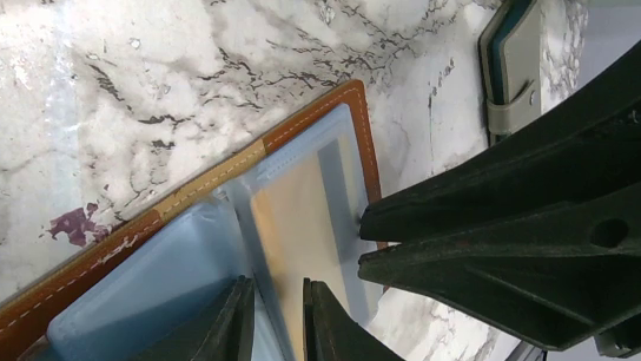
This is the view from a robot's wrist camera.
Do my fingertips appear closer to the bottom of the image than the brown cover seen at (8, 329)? No.
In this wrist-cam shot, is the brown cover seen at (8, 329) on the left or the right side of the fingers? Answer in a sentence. The lateral correction needed for the brown cover is to the left.
